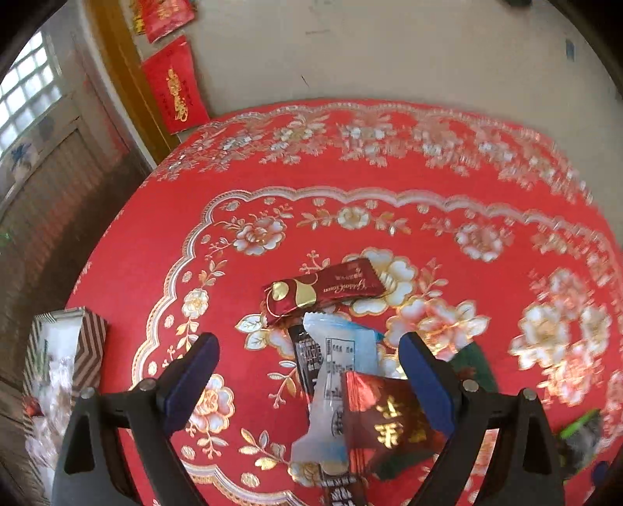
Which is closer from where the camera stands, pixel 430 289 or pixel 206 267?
pixel 430 289

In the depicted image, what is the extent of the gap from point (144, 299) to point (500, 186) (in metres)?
0.413

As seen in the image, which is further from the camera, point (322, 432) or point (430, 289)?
point (430, 289)

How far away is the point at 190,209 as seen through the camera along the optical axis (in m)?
0.262

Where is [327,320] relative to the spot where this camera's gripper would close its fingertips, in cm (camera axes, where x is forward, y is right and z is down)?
(0.4, 1.2, -0.5)

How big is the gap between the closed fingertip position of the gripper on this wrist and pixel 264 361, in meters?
0.045

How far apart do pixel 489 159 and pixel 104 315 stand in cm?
52.5

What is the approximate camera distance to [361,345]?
12.3 centimetres

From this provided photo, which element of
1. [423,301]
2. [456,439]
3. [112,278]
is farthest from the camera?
[112,278]

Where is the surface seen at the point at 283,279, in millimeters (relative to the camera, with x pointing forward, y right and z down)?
(174, -18, 8)

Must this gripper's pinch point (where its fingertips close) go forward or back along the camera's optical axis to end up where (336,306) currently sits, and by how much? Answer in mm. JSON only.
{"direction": "forward", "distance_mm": 35}

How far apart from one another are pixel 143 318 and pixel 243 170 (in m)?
0.213

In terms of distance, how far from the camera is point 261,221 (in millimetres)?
224

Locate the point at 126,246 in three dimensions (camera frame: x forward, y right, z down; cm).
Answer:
(25.4, -24.5, -2.8)

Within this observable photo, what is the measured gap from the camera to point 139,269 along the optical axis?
22.3 cm

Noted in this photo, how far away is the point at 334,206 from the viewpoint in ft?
0.718

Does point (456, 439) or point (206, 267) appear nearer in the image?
point (456, 439)

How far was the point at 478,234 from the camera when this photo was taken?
175 millimetres

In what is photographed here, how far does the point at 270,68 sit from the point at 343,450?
1.919 ft

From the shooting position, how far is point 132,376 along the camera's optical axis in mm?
155

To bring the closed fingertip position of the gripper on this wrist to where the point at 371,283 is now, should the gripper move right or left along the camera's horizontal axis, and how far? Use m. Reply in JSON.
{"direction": "right", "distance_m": 0.045}

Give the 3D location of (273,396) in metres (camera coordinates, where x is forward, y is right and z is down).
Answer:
(0.137, -0.022, 0.082)

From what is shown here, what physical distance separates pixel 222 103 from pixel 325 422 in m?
0.627

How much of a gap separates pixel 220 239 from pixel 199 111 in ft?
1.499

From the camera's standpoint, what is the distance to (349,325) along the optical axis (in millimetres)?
132

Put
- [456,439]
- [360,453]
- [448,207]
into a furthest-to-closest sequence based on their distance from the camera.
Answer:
[448,207] → [360,453] → [456,439]

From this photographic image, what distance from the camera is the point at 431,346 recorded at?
0.448ft
